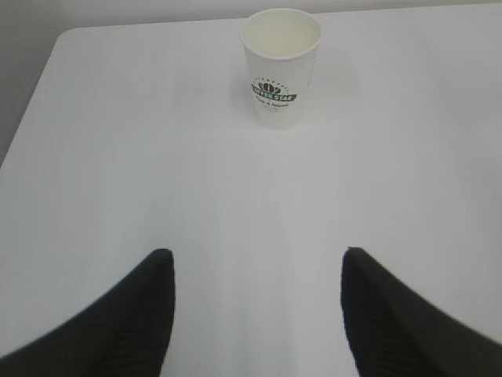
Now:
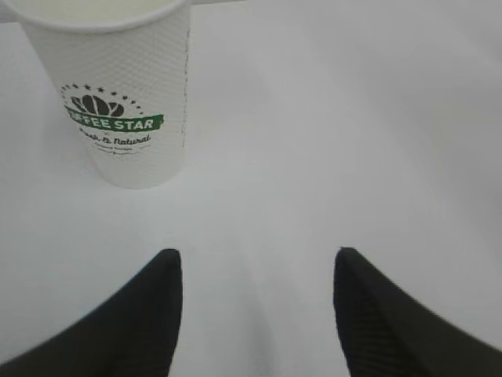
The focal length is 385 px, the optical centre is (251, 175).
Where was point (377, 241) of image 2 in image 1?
[397, 174]
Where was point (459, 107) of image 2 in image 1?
[485, 107]
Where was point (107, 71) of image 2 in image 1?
[278, 75]
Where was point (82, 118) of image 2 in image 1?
[260, 92]
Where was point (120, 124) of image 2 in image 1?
[277, 97]
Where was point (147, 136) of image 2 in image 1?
[287, 104]
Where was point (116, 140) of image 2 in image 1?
[272, 104]
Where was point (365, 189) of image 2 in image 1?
[400, 148]
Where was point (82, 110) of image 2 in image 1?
[261, 88]
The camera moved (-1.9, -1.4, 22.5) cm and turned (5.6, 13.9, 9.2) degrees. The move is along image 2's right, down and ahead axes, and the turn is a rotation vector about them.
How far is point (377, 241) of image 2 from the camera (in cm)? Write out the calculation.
In image 1: (397, 174)
Lens distortion: small
Without the rotation = (397, 174) rotated by (-5.6, -13.9, -9.2) degrees = (299, 196)
Parallax in x = 299 - 377 = -78 px
Pixels from centre = 299 - 251 = 48 px
Depth = (focal length * move right - pixels from centre * move ahead) / parallax = (385 * (-1.9) - 48 * 22.5) / (-78) = (-731.5 - 1080) / (-78) = -1811.5 / (-78) = 23.2 cm
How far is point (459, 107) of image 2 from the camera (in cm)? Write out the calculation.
In image 1: (485, 107)
Lens distortion: small
Without the rotation = (485, 107) rotated by (-5.6, -13.9, -9.2) degrees = (360, 125)
Parallax in x = 360 - 459 = -99 px
Pixels from centre = 360 - 251 = 109 px
Depth = (focal length * move right - pixels from centre * move ahead) / parallax = (385 * (-1.9) - 109 * 22.5) / (-99) = (-731.5 - 2452.5) / (-99) = -3184 / (-99) = 32.2 cm
